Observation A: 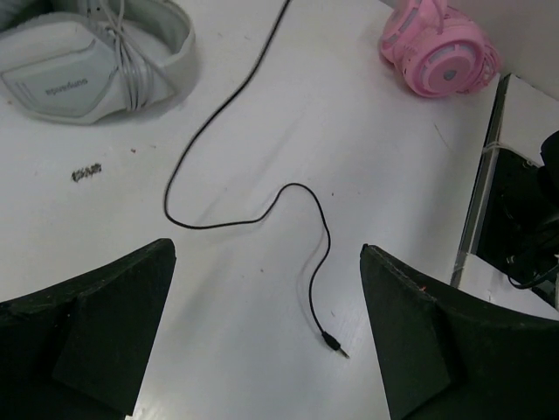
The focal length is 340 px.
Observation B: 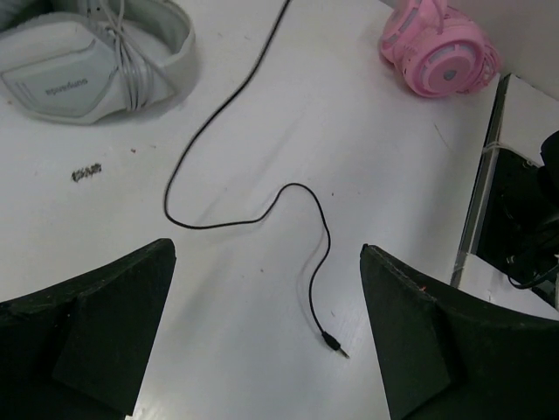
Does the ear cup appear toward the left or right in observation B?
Right

